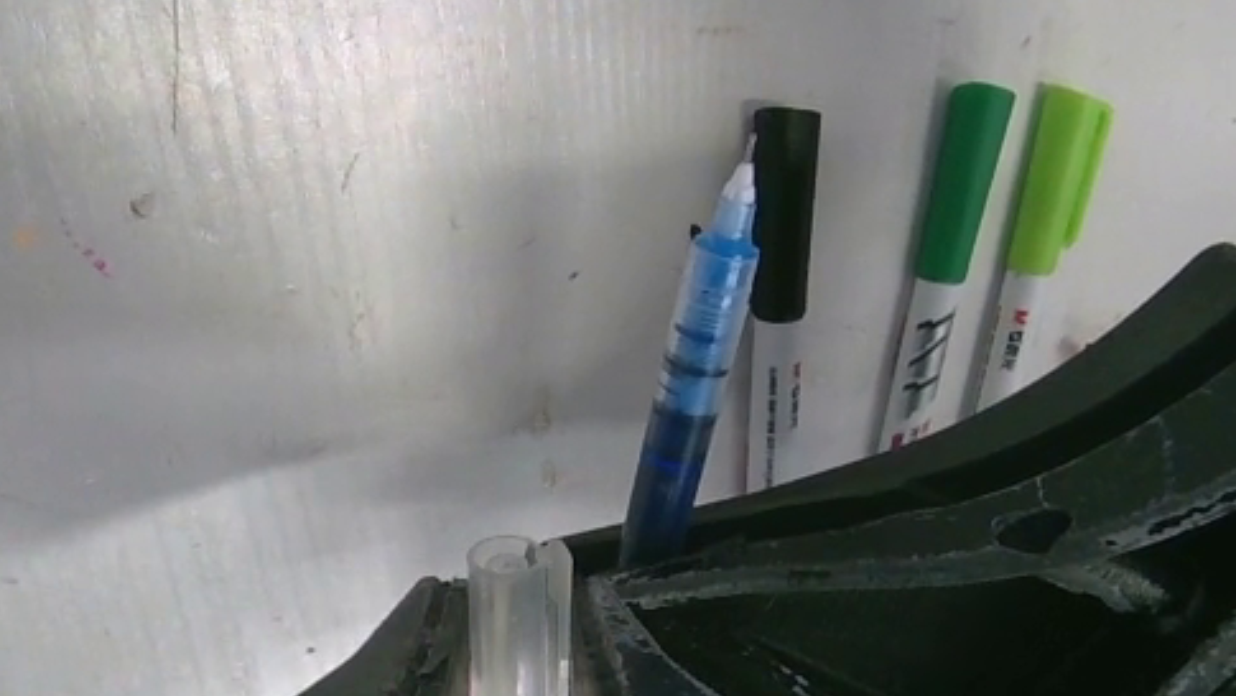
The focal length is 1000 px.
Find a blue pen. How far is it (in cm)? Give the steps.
Location: (712, 307)
Endpoints: (649, 562), (749, 161)
Size in the image = √((749 - 649)² + (562 - 161)²) = 413 px
Physical size ≈ 6.0 cm
Depth = focal length × physical size / size in the image = 1000 × 6.0 / 413 = 14.5 cm
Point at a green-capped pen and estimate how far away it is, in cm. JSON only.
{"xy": [1074, 121], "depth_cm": 22.0}
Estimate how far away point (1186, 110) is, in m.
0.252
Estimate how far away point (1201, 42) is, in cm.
24.4
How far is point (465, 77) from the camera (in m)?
0.161
